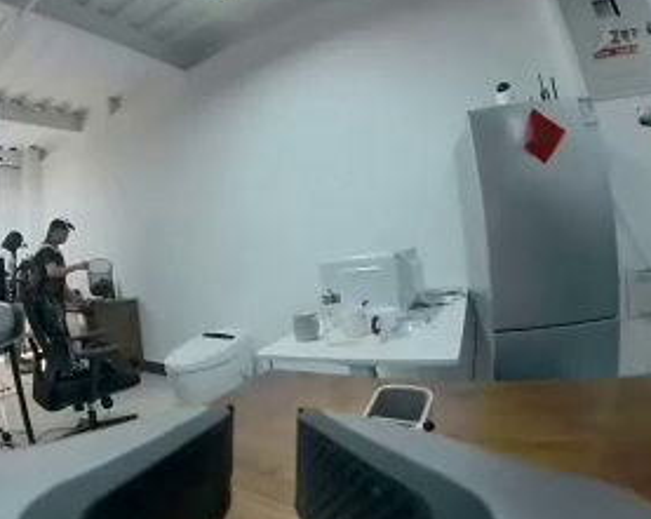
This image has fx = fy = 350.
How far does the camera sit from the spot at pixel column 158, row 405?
Roughly 90 inches.
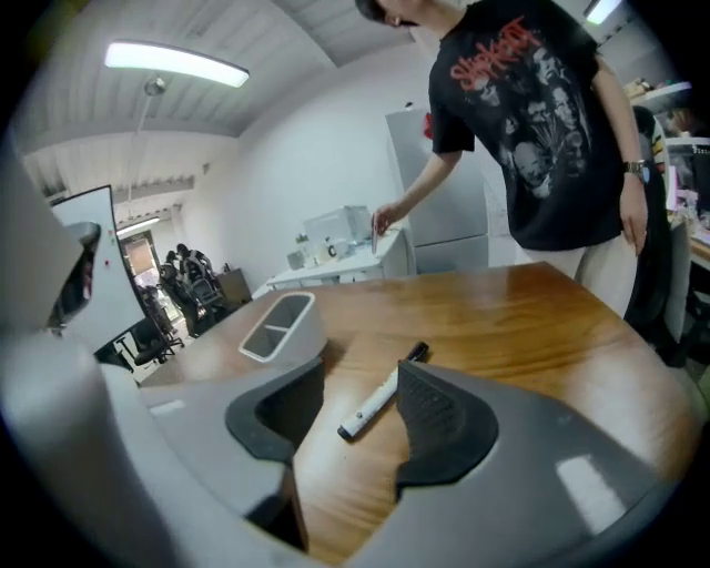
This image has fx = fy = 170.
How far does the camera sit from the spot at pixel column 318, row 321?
Roughly 10 inches.
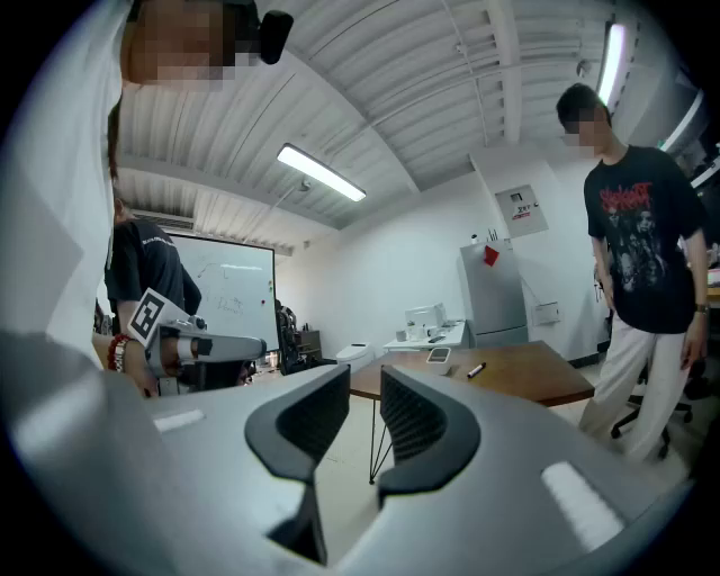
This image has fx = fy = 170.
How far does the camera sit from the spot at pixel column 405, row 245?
Roughly 100 inches.
